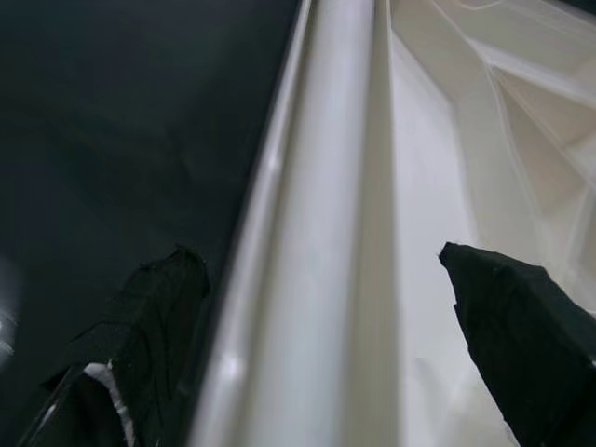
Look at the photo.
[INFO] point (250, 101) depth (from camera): 211 mm.
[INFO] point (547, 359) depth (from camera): 65 mm.
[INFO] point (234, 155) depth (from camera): 189 mm.
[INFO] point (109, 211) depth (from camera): 152 mm.
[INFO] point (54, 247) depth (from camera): 139 mm.
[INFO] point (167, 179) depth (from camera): 168 mm.
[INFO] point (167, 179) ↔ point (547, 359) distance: 153 mm.
